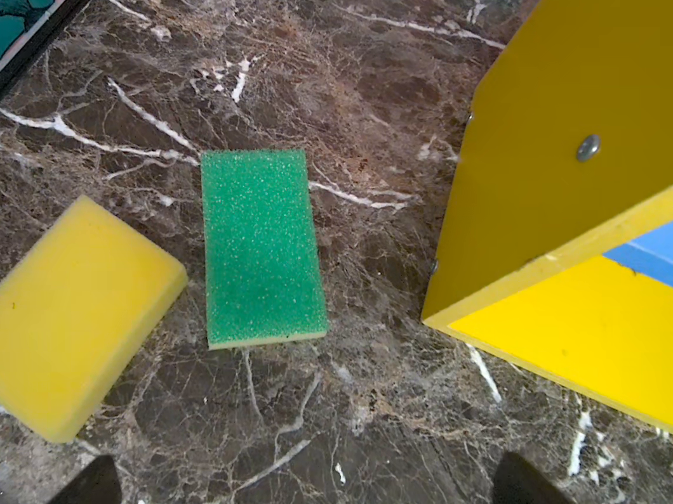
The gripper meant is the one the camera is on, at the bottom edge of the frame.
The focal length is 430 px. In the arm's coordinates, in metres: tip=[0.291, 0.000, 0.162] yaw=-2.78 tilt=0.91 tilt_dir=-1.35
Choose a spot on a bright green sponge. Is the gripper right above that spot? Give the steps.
Bright green sponge: at (263, 250)
Going straight down, the gripper lands at: (246, 459)
Gap right in the picture ≈ 0.004 m
Gap up in the picture ≈ 0.106 m
Picture right, in the arm's axes = (cos(yaw), sin(yaw)) = (cos(-2.78), sin(-2.78)) = (-0.935, -0.354)
Picture up, in the arm's axes = (-sin(yaw), cos(yaw)) = (0.354, -0.935)
Move = gap right * picture right + gap up * picture up = 0.004 * (-0.935, -0.354) + 0.106 * (0.354, -0.935) = (0.034, -0.101) m
Goal = tip + move = (0.291, 0.000) + (0.034, -0.101) = (0.325, -0.101) m
Distance to move = sqrt(0.034^2 + (-0.101)^2) = 0.107 m
Lined up (within 0.02 m)? 0.107 >= 0.02, so no
